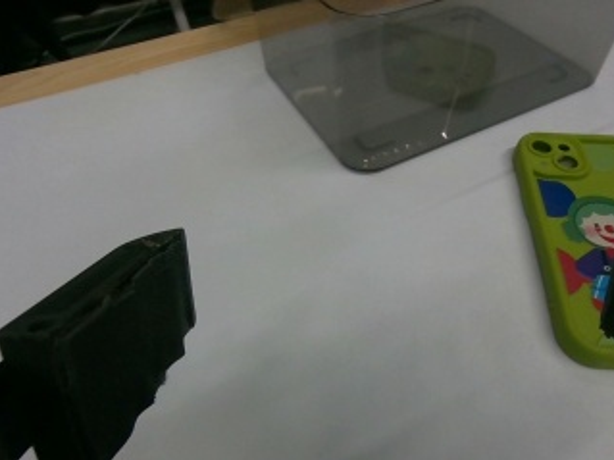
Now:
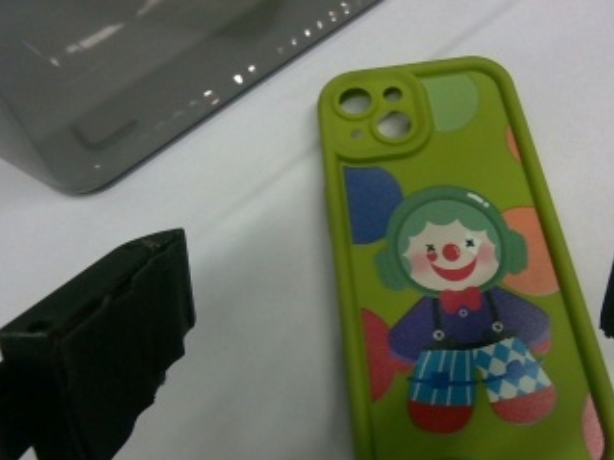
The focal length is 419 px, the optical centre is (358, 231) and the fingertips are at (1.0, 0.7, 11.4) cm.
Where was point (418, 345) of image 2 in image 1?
[595, 271]
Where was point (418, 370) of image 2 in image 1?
[596, 283]
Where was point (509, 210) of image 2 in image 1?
out of view
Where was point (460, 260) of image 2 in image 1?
out of view
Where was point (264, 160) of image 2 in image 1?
[477, 173]
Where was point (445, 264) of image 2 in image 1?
[607, 234]
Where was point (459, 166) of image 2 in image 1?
[609, 188]
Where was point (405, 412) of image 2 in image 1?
[590, 303]
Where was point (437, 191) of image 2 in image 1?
[597, 198]
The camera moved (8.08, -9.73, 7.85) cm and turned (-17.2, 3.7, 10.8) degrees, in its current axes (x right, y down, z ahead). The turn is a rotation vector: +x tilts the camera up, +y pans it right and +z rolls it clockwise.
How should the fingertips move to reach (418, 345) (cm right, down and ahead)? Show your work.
Same point in image 1: (595, 271)
Lens distortion: small
Without the rotation = (595, 271) rotated by (17.2, -3.7, -10.8) degrees = (559, 102)
Parallax in y = 102 - 345 = -243 px
Pixels from centre = 102 - 231 = -129 px
Depth = (focal length * move down - pixels from centre * move ahead) / parallax = (419 * (-9.73) - (-129) * 7.85) / (-243) = (-4076.87 - (-1012.65)) / (-243) = -3064.22 / (-243) = 12.6 cm
Right of the camera = (x - centre x) * depth / focal length = (418 - 358) * 12.6 / 419 = 1.8 cm
Down from the camera = (y - centre y) * depth / focal length = (345 - 231) * 12.6 / 419 = 3.4 cm
From the fingertips = (right, down, depth) - fingertips = (1.8, 3.4, 12.6) - (1.0, 0.7, 11.4) = (0.8, 2.7, 1.2) cm
Between the fingers? no
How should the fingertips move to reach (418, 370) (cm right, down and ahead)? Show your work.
Same point in image 1: (596, 283)
Lens distortion: small
Without the rotation = (596, 283) rotated by (17.2, -3.7, -10.8) degrees = (560, 114)
Parallax in y = 114 - 370 = -256 px
Pixels from centre = 114 - 231 = -117 px
Depth = (focal length * move down - pixels from centre * move ahead) / parallax = (419 * (-9.73) - (-117) * 7.85) / (-256) = (-4076.87 - (-918.45)) / (-256) = -3158.42 / (-256) = 12.3 cm
Right of the camera = (x - centre x) * depth / focal length = (418 - 358) * 12.3 / 419 = 1.8 cm
Down from the camera = (y - centre y) * depth / focal length = (370 - 231) * 12.3 / 419 = 4.1 cm
From the fingertips = (right, down, depth) - fingertips = (1.8, 4.1, 12.3) - (1.0, 0.7, 11.4) = (0.8, 3.4, 0.9) cm
Between the fingers? no
